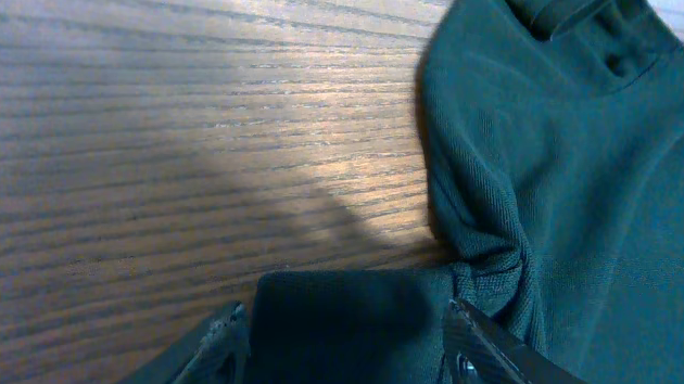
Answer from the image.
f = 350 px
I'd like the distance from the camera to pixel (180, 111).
roughly 0.123 m
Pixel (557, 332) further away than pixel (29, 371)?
yes
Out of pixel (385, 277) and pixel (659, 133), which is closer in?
pixel (385, 277)
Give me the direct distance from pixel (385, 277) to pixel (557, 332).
roughly 0.080 m
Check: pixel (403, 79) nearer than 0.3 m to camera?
yes
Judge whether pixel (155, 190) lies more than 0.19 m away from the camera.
no
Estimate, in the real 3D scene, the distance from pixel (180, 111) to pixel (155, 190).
roughly 0.030 m
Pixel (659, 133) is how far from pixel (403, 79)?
roughly 0.166 m
